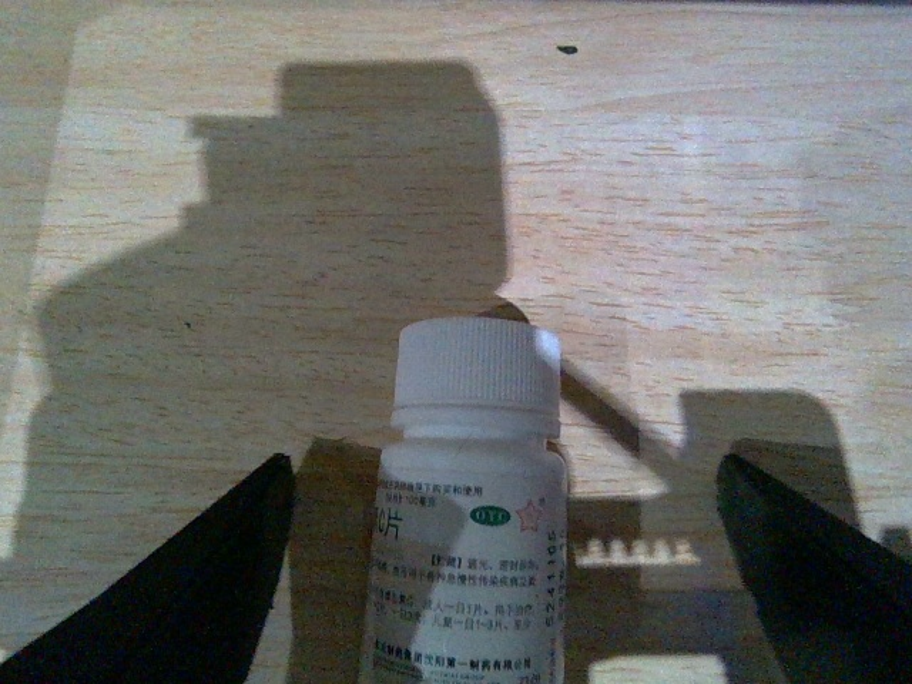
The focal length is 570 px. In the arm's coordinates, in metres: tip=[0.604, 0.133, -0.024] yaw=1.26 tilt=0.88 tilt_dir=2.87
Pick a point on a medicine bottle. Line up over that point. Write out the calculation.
Medicine bottle: at (470, 499)
Spot straight below the gripper: (500, 476)
Offset right in the picture ≈ -0.004 m
Offset up in the picture ≈ -0.007 m
Picture right, in the arm's axes = (cos(yaw), sin(yaw)) = (cos(1.26), sin(1.26)) = (0.306, 0.952)
Picture up, in the arm's axes = (-sin(yaw), cos(yaw)) = (-0.952, 0.306)
Move = offset right × picture right + offset up × picture up = -0.004 × (0.306, 0.952) + (-0.007) × (-0.952, 0.306) = (0.005, -0.006) m
Target = tip + move = (0.604, 0.133) + (0.005, -0.006) = (0.609, 0.127) m
Length of the move = √(0.005² + (-0.006)²) = 0.008 m
Lined up to begin with (within 0.02 m)? 0.008 < 0.02, so yes
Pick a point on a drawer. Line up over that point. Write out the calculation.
Drawer: at (683, 214)
Spot straight below the gripper: (500, 476)
Offset right in the picture ≈ 0.037 m
Offset up in the picture ≈ 0.050 m
Picture right, in the arm's axes = (cos(yaw), sin(yaw)) = (cos(1.26), sin(1.26)) = (0.306, 0.952)
Picture up, in the arm's axes = (-sin(yaw), cos(yaw)) = (-0.952, 0.306)
Move = offset right × picture right + offset up × picture up = 0.037 × (0.306, 0.952) + 0.050 × (-0.952, 0.306) = (-0.036, 0.051) m
Target = tip + move = (0.604, 0.133) + (-0.036, 0.051) = (0.568, 0.184) m
Length of the move = √((-0.036)² + 0.051²) = 0.062 m
Lined up to begin with (within 0.02 m)? 0.062 ≥ 0.02, so no
